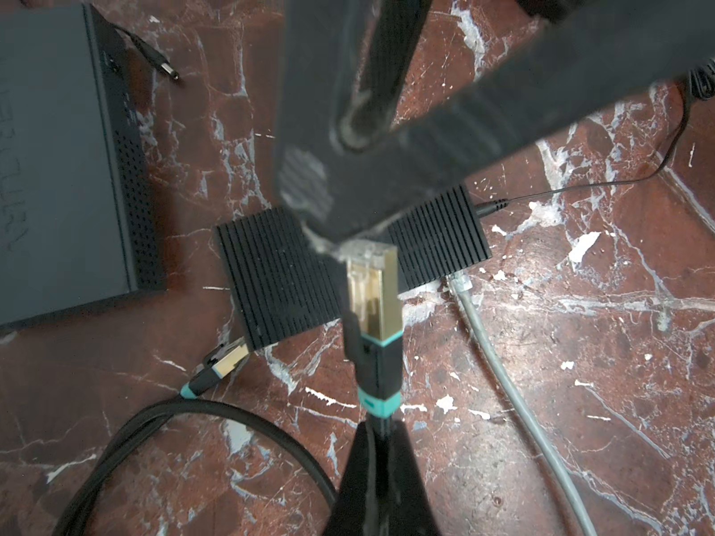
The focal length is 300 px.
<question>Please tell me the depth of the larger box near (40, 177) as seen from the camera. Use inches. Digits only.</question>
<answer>6.8</answer>
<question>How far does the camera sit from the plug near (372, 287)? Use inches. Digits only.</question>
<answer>2.8</answer>
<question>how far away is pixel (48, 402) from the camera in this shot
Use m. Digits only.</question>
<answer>0.187</answer>
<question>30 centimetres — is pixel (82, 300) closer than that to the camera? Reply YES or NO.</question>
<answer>YES.</answer>
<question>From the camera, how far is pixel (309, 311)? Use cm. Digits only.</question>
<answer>16.2</answer>
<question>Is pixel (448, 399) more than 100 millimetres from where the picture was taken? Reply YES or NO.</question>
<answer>YES.</answer>
